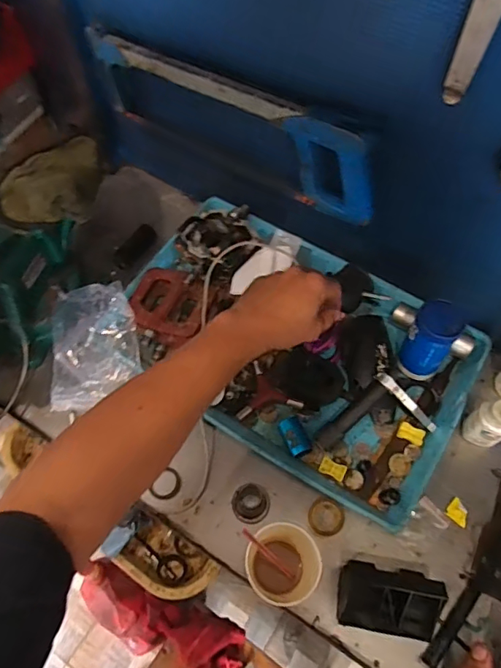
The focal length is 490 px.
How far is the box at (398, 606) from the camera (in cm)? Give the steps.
Opposite edges: (337, 583), (445, 604)
Real size: about 11.4 cm
Size in the image = sqrt((445 - 337)^2 + (604 - 583)^2) = 110 px
Distance from the camera = focal length * real size / size in the image = 490 * 11.4 / 110 = 50.8 cm
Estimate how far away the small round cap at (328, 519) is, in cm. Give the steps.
Opposite edges: (324, 497), (324, 536)
Real size: about 4.5 cm
Size in the image = 536 - 497 = 39 px
Distance from the camera = focal length * real size / size in the image = 490 * 4.5 / 39 = 56.5 cm
